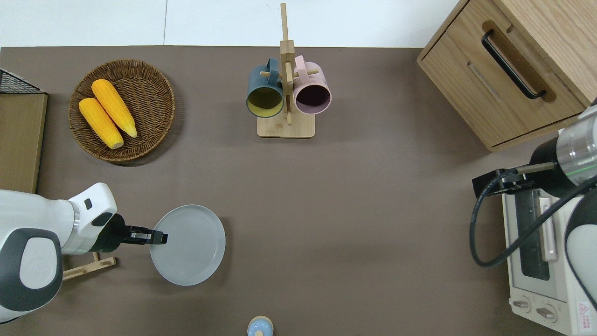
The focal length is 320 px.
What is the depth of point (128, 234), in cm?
60.9
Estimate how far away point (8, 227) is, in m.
0.43
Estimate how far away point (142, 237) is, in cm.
62.2
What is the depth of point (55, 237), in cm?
47.6
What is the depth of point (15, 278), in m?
0.41
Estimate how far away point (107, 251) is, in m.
0.59
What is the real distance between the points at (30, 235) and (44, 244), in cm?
2.1
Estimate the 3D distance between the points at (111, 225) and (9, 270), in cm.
17.7
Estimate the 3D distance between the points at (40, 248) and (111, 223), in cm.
13.7
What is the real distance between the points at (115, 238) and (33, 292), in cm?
16.8
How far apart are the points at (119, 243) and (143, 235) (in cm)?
4.2
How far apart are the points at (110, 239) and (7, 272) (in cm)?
17.6
